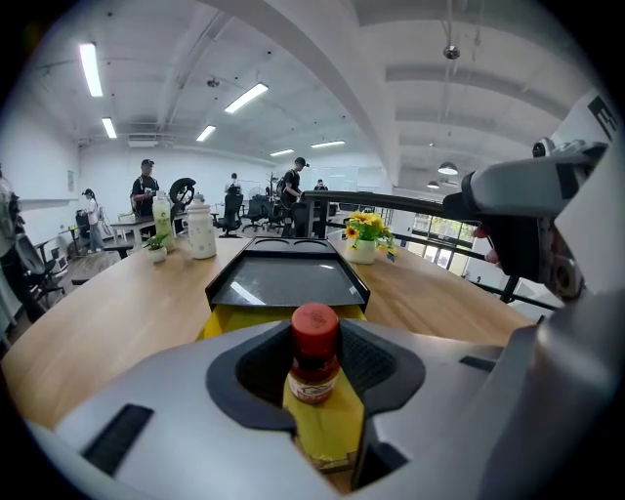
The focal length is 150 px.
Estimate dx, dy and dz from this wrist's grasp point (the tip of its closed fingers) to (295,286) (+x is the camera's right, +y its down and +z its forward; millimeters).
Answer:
(-34, 0, 95)

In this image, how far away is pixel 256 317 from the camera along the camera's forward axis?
0.20 metres

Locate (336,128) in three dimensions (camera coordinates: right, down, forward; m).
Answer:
(0.706, -3.775, 3.797)

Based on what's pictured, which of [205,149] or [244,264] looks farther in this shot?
[205,149]

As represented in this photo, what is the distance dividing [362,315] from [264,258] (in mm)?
206

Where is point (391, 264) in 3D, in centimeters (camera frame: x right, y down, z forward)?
(26.9, 5.1, 47.6)

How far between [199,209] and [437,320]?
0.63 meters

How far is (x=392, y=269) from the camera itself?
44.1 cm

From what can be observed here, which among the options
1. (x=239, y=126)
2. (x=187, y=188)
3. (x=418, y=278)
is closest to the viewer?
(x=418, y=278)

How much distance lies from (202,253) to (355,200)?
2.924ft

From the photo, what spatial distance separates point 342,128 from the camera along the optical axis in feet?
12.30

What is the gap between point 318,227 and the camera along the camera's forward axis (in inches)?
46.49

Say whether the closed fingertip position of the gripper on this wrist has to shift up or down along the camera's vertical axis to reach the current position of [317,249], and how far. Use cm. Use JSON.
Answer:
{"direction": "up", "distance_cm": 5.3}

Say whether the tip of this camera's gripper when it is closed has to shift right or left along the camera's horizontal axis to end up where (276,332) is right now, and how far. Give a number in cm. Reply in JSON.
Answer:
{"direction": "left", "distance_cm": 3.2}

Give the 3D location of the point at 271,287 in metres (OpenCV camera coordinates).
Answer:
(-0.058, 0.053, 0.197)

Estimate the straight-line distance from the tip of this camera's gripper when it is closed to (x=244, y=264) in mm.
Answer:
197

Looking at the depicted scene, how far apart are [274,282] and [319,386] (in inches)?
5.69

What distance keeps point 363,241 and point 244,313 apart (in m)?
0.36

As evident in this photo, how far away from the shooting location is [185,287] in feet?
0.82

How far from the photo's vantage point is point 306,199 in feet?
3.91

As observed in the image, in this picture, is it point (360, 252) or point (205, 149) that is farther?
point (205, 149)

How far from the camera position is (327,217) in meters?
1.14

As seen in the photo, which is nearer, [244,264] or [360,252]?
[244,264]

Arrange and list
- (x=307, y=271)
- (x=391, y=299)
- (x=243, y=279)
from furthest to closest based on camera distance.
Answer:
(x=391, y=299)
(x=307, y=271)
(x=243, y=279)

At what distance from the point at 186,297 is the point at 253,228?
4520 millimetres

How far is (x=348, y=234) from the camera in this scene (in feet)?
1.27

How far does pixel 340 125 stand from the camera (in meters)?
3.64
